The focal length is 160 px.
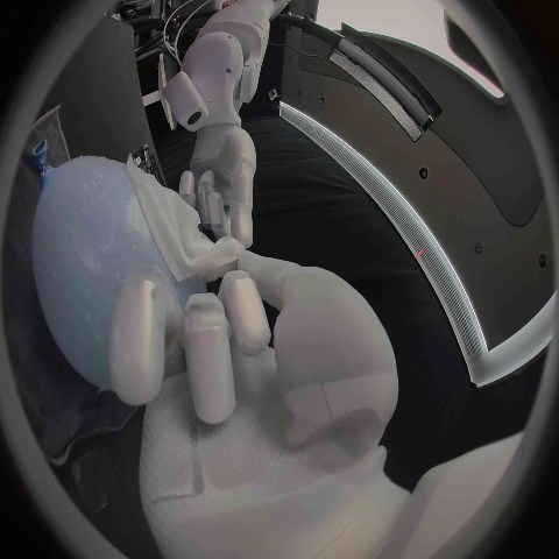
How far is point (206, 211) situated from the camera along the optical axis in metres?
0.17

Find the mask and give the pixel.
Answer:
(163, 227)

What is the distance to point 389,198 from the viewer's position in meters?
1.08

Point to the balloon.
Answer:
(83, 268)

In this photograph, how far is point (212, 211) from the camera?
16.9 centimetres
